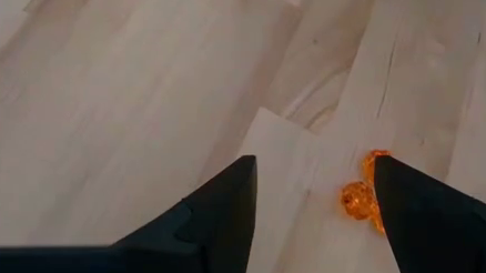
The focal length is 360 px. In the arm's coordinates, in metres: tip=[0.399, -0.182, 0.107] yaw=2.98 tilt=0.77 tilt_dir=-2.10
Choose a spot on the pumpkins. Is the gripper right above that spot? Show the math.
Pumpkins: at (357, 200)
Spot straight below the gripper: (244, 208)
Gap right in the picture ≈ 0.069 m
Gap up in the picture ≈ 0.006 m
Picture right, in the arm's axes = (cos(yaw), sin(yaw)) = (cos(2.98), sin(2.98)) = (-0.987, 0.161)
Picture up, in the arm's axes = (-sin(yaw), cos(yaw)) = (-0.161, -0.987)
Move = gap right × picture right + gap up × picture up = 0.069 × (-0.987, 0.161) + 0.006 × (-0.161, -0.987) = (-0.069, 0.005) m
New position = tip + move = (0.399, -0.182) + (-0.069, 0.005) = (0.330, -0.177) m
Distance to move = √((-0.069)² + 0.005²) = 0.069 m
Lined up (within 0.02 m)? 0.069 ≥ 0.02, so no
